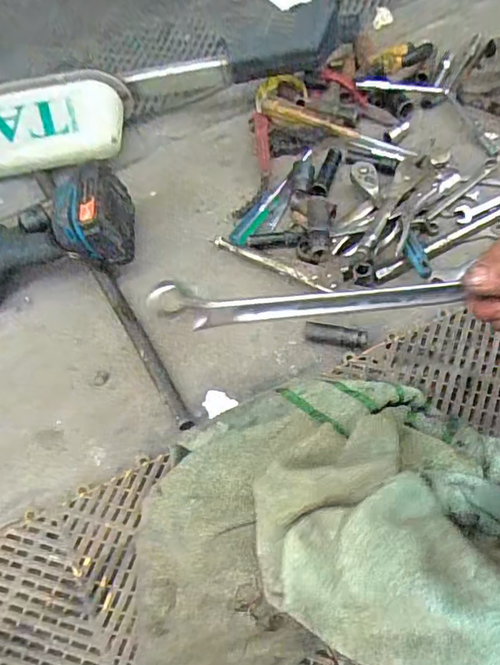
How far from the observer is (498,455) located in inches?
17.84

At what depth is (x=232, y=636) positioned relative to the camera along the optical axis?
0.449 meters

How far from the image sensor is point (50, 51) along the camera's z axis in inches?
39.33

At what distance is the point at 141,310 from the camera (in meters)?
0.737

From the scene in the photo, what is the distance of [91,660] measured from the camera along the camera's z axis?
490mm

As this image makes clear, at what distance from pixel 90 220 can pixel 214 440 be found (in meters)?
0.323

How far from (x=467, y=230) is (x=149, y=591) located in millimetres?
586

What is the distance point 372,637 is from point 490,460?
208mm

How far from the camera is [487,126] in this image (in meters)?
0.751

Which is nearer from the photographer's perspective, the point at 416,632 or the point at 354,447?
the point at 416,632

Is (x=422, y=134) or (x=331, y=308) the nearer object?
(x=331, y=308)

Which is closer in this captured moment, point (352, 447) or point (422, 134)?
point (352, 447)

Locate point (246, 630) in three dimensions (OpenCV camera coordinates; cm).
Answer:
(-0.4, 28.7, 44.9)

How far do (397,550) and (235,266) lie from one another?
482 millimetres

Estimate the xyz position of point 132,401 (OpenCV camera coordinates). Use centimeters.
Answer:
(-13.6, 9.3, 65.9)

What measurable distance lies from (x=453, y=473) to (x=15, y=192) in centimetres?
75.0

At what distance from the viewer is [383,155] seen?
765 millimetres

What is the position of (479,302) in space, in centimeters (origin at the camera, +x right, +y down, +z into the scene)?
(16.2, -2.0, 34.1)

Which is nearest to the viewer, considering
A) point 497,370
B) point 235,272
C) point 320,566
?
point 320,566

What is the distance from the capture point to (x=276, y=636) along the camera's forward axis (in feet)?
1.422

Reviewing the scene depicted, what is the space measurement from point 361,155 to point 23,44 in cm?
56.6

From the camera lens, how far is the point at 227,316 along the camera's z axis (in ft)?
1.094

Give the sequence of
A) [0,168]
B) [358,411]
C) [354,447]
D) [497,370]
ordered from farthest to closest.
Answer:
[0,168] > [497,370] > [358,411] > [354,447]
